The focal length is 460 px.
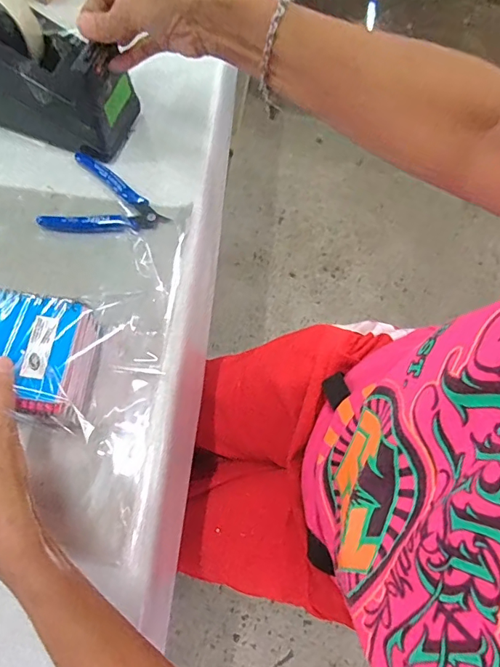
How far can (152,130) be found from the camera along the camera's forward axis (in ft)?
1.637

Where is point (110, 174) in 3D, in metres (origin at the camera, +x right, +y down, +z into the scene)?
(-0.137, -0.153, 0.458)

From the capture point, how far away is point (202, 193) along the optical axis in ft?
1.492

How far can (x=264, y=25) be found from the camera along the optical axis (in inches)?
13.94

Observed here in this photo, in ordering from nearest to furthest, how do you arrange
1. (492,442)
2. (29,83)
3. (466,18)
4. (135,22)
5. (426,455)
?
(492,442) → (426,455) → (135,22) → (29,83) → (466,18)

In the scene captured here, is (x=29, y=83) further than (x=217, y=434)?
No

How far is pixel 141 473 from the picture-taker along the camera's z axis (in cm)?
36.4

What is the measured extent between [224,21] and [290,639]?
112.4 centimetres

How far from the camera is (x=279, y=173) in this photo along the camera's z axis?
1421mm

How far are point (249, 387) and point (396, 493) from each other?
30.4 cm

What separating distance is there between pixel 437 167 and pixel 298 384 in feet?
0.872

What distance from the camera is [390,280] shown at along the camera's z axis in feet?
4.376

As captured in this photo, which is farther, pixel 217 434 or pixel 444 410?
pixel 217 434

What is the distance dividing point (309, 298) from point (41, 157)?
0.932 metres

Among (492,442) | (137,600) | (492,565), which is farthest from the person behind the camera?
(137,600)

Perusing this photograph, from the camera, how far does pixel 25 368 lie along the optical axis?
330 millimetres

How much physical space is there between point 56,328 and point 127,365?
72 millimetres

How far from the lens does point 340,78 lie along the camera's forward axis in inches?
13.98

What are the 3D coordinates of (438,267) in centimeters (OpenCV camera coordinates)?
(50.8, -17.0, 131.7)

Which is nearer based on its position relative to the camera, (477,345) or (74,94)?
(477,345)

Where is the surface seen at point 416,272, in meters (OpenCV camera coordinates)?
(0.456, -0.157, 1.330)

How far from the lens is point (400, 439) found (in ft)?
0.871

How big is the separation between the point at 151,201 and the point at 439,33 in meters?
1.596
